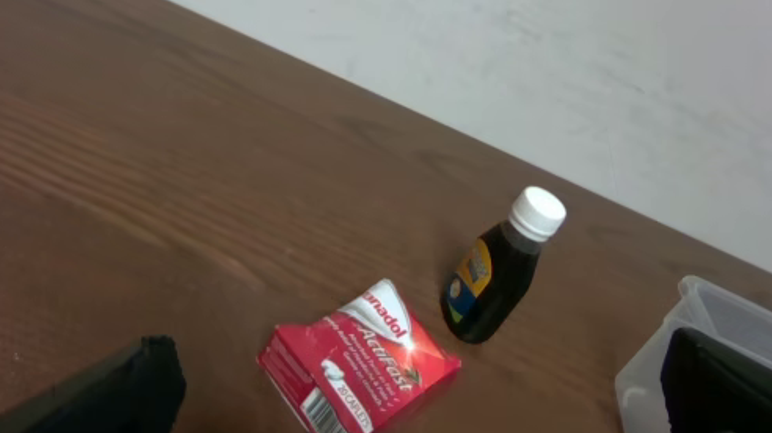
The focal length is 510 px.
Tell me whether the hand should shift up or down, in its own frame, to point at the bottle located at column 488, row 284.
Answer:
down
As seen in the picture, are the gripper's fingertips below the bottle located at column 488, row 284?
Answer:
yes
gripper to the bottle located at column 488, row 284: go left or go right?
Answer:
right
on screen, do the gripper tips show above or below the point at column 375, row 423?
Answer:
above
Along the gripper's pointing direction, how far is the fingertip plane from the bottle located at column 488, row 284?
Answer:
0.191m
